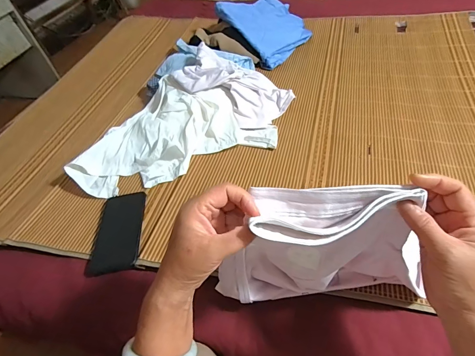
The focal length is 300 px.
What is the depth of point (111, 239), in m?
0.550
